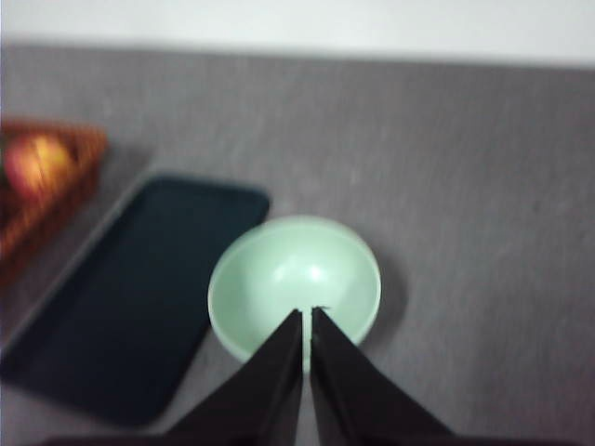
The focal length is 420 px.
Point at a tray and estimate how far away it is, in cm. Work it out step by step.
Pixel: (131, 297)
Endpoints: (71, 407), (190, 178)
Size in pixels = sqrt((190 - 71)^2 + (407 - 178)^2) = 258 px
Real size: about 25.8 cm
Distance from the camera = focal length * real size / size in pixels = 420 * 25.8 / 258 = 42.0 cm
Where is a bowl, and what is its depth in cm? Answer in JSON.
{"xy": [293, 280], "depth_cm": 40.2}
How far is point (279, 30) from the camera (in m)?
0.662
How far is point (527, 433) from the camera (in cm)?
29.7
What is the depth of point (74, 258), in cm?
43.9
